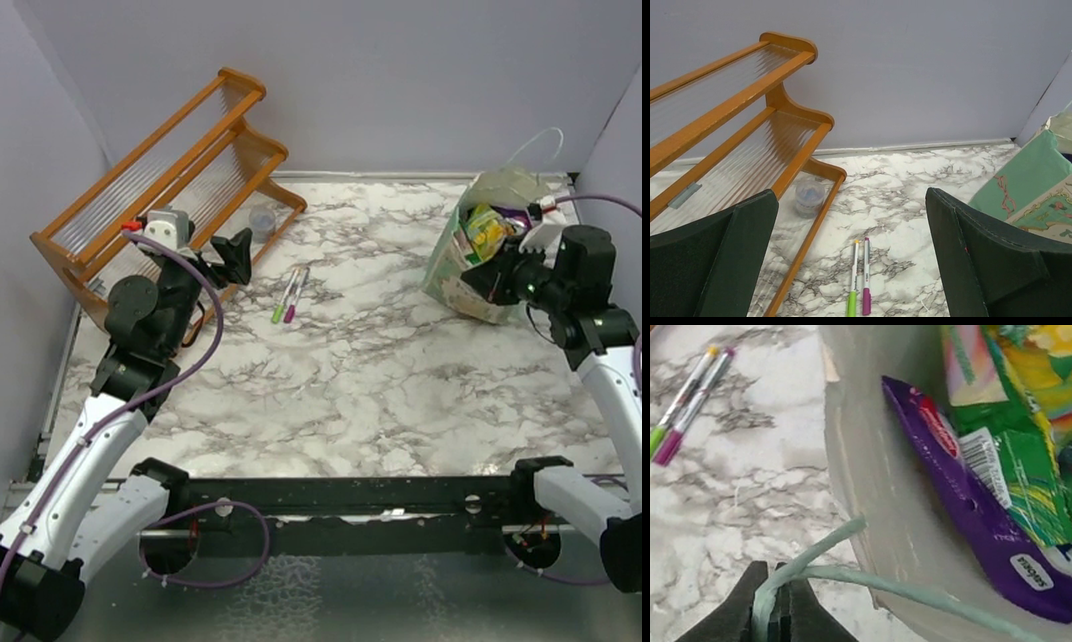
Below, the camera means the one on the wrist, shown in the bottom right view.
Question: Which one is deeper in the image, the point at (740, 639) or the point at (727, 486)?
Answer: The point at (727, 486)

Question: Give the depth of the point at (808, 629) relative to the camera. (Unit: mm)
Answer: 89 millimetres

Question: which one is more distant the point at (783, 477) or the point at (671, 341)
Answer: The point at (671, 341)

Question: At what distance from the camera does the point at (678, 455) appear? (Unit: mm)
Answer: 482 millimetres

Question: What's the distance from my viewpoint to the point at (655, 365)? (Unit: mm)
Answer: 527 millimetres

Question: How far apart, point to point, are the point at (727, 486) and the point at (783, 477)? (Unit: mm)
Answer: 61 millimetres

